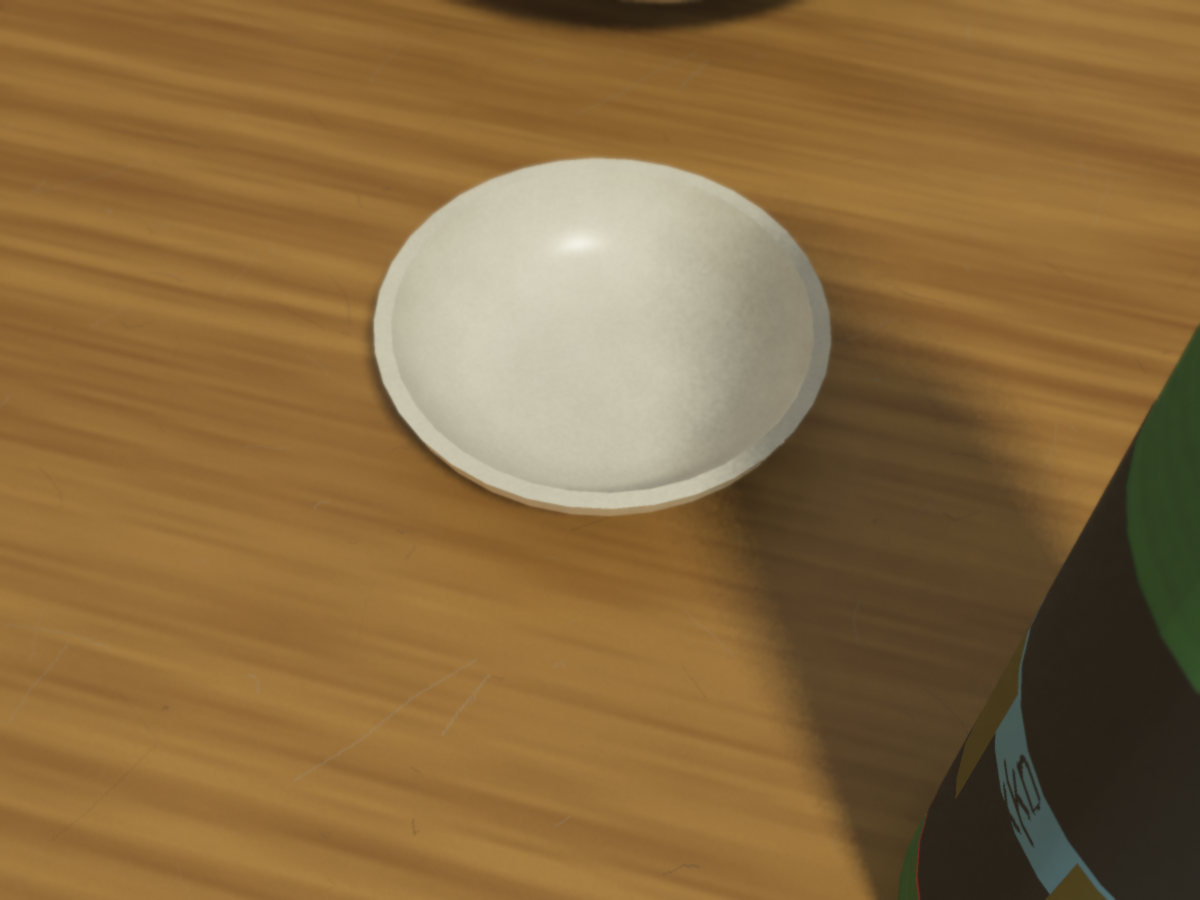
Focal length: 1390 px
<question>Report the point-to-point distance between the bowl at (x=602, y=336) and the surface at (x=474, y=426). In centimetres, please. Roughly is fine.</question>
<answer>3 cm</answer>
<question>Camera distance of the bowl at (x=602, y=336)?
A: 9 cm B: 15 cm C: 26 cm D: 5 cm</question>
<answer>C</answer>
<question>From the camera, how far is the surface at (x=197, y=388)?
A: 26 cm B: 46 cm</question>
<answer>A</answer>
<question>Give me the depth of the surface at (x=1156, y=875).
A: 6 cm B: 13 cm</question>
<answer>B</answer>
<question>Give me the range from the camera to the surface at (x=953, y=711).
A: 22 cm B: 5 cm C: 2 cm D: 10 cm</question>
<answer>A</answer>
<question>From where the camera stands, is the surface at (x=474, y=426) or the surface at (x=933, y=828) closer?
A: the surface at (x=933, y=828) B: the surface at (x=474, y=426)</question>
<answer>A</answer>
<question>Report the depth value at the surface at (x=552, y=195).
A: 18 cm B: 27 cm</question>
<answer>B</answer>
<question>how far is the surface at (x=552, y=195) from the surface at (x=1156, y=875) in real life
A: 18 cm B: 9 cm</question>
<answer>A</answer>
